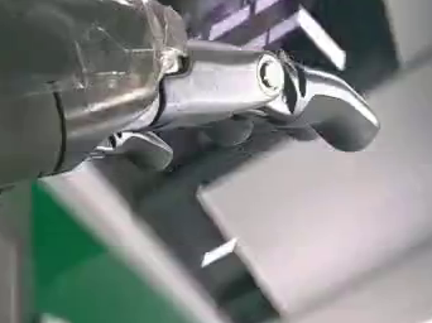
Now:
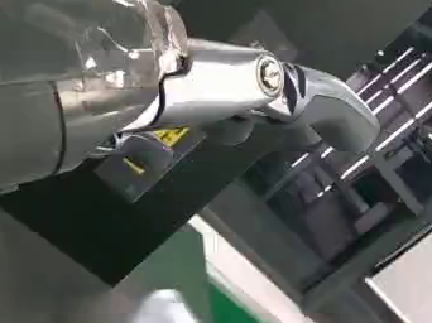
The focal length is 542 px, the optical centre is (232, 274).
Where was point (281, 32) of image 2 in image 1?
out of view
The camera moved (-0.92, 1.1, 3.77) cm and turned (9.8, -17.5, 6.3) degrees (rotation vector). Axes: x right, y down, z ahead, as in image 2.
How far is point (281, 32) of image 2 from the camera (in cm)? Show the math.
In image 1: out of view, so can't triangulate
Estimated depth ≈ 43.5 cm
